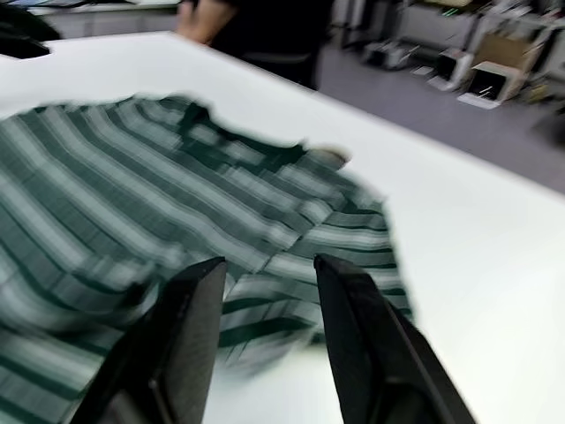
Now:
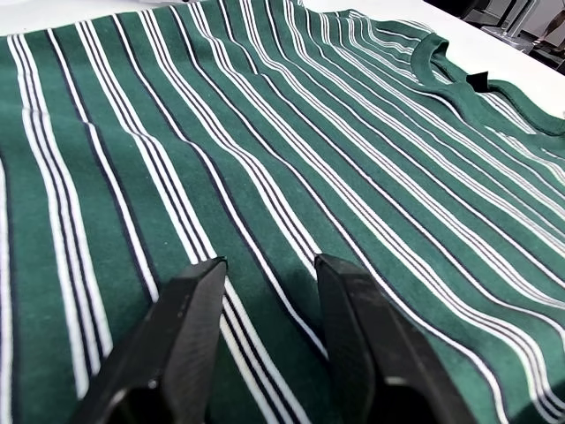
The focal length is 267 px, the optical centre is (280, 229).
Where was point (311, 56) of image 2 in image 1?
[112, 160]
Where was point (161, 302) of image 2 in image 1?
on the gripper
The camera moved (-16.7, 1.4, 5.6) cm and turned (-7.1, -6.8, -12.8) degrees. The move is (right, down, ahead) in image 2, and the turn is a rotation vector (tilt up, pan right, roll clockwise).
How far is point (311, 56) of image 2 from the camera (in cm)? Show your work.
In image 1: (112, 160)
Lens distortion: small
Corrected for the turn = (112, 160) rotated by (7.1, 6.8, 12.8) degrees = (169, 97)
Parallax in x = 169 − 311 = -142 px
Pixels from centre = 169 − 280 = -111 px
Depth = (focal length × move right − pixels from centre × move ahead) ÷ parallax = (267 × (-16.7) − (-111) × 5.6) ÷ (-142) = (-4458.9 − (-621.6)) ÷ (-142) = -3837.3 ÷ (-142) = 27.0 cm
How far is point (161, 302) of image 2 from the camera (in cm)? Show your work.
In image 1: it moves with the camera, so can't triangulate
Depth by eye ≈ 6.8 cm
